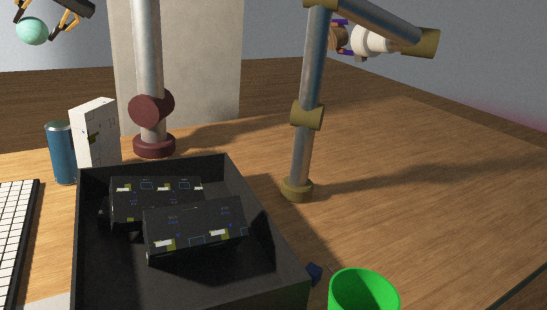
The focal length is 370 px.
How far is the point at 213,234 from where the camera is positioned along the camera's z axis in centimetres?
56.5

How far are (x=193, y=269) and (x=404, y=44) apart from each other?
0.560m

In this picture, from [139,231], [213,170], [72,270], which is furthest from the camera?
[213,170]

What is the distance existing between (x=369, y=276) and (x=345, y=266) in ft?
0.558

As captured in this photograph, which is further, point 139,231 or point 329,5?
point 139,231

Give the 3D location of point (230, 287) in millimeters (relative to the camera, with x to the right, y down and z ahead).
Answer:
(-67, 208, 573)

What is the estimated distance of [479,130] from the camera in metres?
1.339

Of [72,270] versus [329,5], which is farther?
[329,5]

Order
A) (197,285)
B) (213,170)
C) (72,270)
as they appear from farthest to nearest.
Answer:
(213,170) > (197,285) > (72,270)

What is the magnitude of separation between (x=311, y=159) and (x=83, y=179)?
1.827 feet

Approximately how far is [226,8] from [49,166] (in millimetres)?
1081

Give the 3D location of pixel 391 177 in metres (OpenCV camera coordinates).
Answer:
(0.307, 0.058, 0.953)

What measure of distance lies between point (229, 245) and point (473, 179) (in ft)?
2.358

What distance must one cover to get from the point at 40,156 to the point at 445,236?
938mm

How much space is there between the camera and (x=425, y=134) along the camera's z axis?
1254mm

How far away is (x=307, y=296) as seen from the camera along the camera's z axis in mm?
523

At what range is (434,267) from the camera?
2.177 ft

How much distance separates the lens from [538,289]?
1.791m

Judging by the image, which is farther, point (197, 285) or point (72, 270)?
point (197, 285)

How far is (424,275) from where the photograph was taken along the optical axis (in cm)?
64.2

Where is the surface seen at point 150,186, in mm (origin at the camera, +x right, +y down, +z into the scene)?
(-224, 58, 666)

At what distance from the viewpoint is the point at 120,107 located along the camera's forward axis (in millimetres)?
1576

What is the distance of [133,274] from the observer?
578mm
